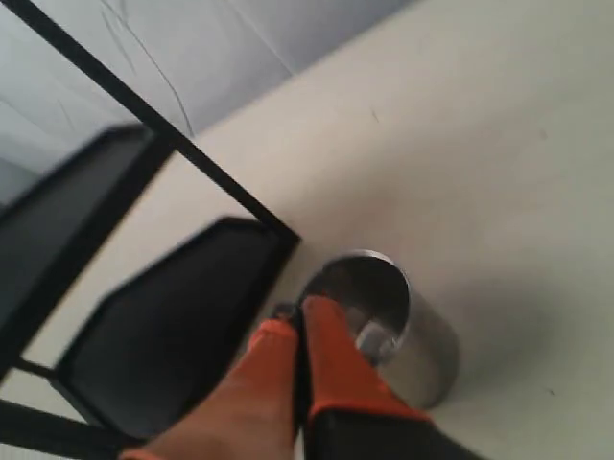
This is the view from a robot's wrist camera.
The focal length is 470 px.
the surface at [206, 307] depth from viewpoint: 44.3 cm.
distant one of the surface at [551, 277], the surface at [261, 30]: The surface at [261, 30].
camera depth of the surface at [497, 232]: 32.0 cm.
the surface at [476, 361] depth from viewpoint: 28.2 cm.
